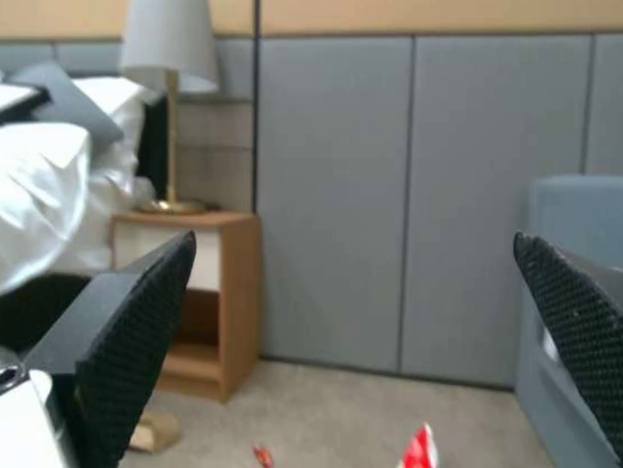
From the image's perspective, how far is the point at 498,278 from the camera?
4.168ft

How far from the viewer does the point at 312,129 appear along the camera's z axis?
4.497ft

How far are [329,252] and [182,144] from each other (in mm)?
680

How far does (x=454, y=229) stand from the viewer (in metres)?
1.29

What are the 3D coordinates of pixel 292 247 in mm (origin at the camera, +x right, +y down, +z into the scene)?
(-76, 41, 1445)

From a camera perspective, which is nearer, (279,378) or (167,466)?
(167,466)

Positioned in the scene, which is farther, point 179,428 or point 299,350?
point 299,350

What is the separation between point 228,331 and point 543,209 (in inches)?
40.47

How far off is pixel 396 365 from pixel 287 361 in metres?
0.45

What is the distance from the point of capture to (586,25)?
44.39 inches

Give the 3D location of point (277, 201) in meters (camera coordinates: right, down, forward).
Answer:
(-0.134, -0.096, 1.436)

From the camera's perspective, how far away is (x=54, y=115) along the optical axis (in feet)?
3.50

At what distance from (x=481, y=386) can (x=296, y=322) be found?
0.74 metres

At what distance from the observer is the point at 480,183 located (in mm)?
1249

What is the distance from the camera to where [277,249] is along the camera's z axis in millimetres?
1460

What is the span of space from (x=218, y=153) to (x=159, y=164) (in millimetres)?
236

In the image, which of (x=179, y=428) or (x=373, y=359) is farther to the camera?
(x=373, y=359)

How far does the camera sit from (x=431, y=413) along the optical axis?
47.12 inches

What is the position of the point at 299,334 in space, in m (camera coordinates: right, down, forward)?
(-0.048, 0.307, 1.484)

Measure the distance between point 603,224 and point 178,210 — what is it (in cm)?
131.9

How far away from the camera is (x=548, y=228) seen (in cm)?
104.8
